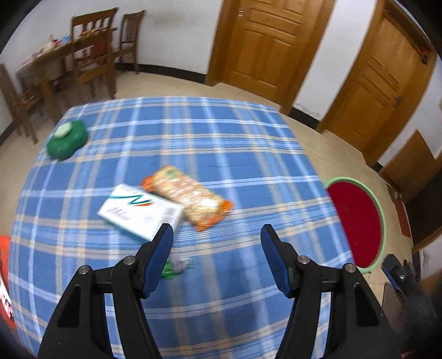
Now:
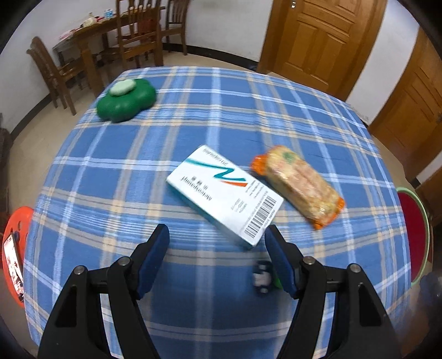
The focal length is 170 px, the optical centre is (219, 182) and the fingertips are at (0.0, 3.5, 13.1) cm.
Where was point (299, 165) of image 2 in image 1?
[179, 179]
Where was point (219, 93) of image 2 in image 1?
[134, 125]
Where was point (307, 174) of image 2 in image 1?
[185, 185]
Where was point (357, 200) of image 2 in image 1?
[258, 199]
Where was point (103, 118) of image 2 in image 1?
[52, 157]
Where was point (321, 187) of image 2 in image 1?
[199, 195]
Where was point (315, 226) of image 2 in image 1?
[198, 228]
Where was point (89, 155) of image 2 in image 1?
[44, 188]
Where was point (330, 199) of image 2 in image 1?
[210, 204]
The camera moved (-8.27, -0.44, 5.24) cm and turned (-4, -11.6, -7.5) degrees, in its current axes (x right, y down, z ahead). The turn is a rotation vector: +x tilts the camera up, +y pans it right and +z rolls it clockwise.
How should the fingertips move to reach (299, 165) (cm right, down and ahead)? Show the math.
In image 1: (179, 179)
Lens distortion: too large to triangulate
Depth ≈ 15.2 cm
Right of the camera ≈ 7.8 cm
Down from the camera ≈ -1.7 cm
From the fingertips = (right, down, depth) - fingertips = (7.8, -1.7, 15.2) - (0.0, 3.5, 13.1) = (7.8, -5.2, 2.1) cm
Between the fingers? no
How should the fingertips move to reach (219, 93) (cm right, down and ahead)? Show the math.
In image 1: (134, 125)
Lens distortion: too large to triangulate
Depth ≈ 24.1 cm
Right of the camera ≈ 0.0 cm
Down from the camera ≈ -13.9 cm
From the fingertips = (right, down, depth) - fingertips = (0.0, -13.9, 24.1) - (0.0, 3.5, 13.1) = (0.0, -17.4, 11.0) cm
Between the fingers? no
